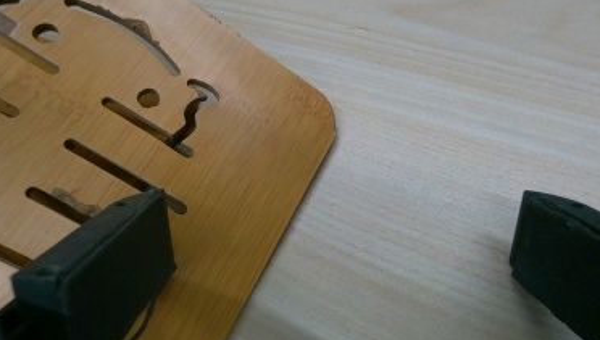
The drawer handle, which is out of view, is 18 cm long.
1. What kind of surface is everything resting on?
A pale tabletop with wood grain
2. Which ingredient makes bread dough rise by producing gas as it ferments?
Yeast
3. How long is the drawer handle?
18 cm
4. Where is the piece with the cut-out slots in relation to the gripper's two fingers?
It lies on the tabletop, partly beneath the left finger, with its corner reaching into the gap between the two fingers.
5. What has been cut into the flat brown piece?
Straight slots, round holes and curved shapes
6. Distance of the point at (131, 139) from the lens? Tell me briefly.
90 mm or so.
